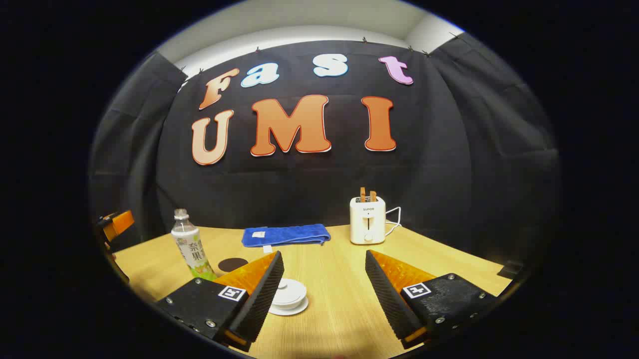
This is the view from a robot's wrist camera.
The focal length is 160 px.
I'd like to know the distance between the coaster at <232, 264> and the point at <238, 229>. Around 401 mm
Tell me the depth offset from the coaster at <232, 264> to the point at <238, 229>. Around 365 mm
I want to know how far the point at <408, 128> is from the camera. Around 768 mm
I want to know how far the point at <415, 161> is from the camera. Around 787 mm
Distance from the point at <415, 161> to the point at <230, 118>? Around 1054 mm
